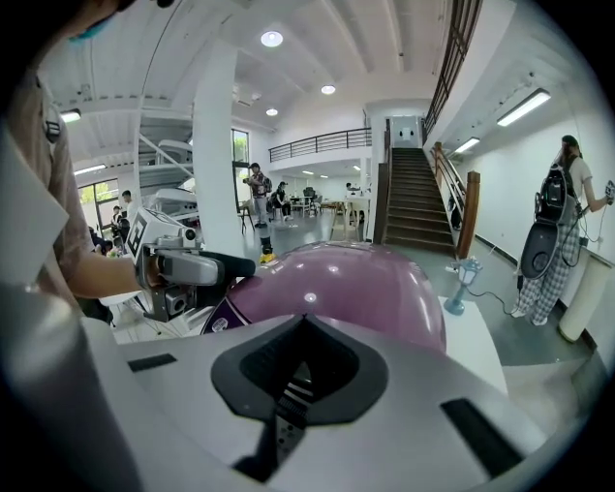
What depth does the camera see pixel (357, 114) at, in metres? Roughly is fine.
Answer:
Looks like 4.81 m.
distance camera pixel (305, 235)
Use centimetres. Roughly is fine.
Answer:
Roughly 332 cm.
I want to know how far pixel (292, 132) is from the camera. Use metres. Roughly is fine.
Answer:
Its depth is about 6.26 m.
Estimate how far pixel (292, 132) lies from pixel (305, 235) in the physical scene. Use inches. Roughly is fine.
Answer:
248 in
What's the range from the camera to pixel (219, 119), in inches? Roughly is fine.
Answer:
Close to 32 in.
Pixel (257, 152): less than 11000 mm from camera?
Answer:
Yes
